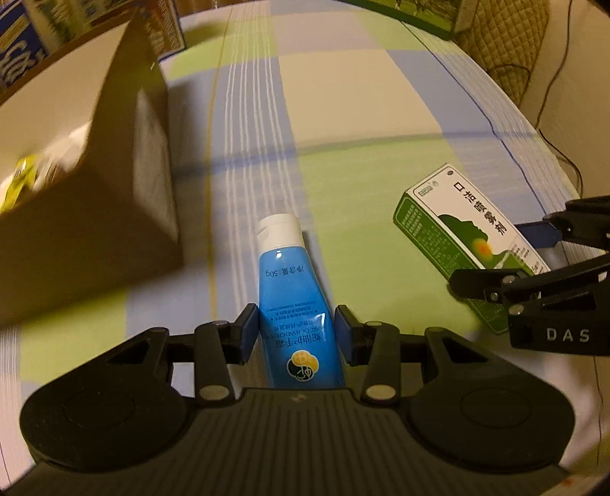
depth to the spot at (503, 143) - 236 mm.
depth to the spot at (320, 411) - 55 mm.
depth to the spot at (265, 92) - 271 mm.
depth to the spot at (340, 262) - 188 mm.
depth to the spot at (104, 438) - 37 mm.
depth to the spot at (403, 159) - 226 mm.
